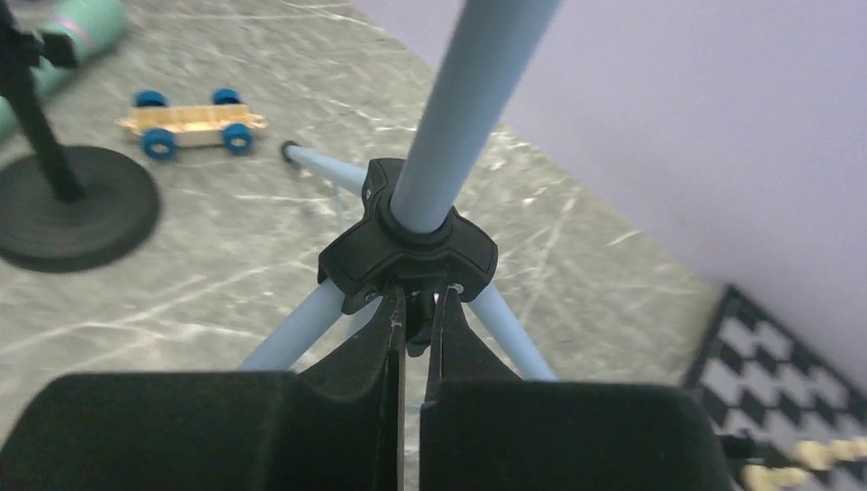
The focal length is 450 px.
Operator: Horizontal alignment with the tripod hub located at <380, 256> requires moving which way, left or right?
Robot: Left.
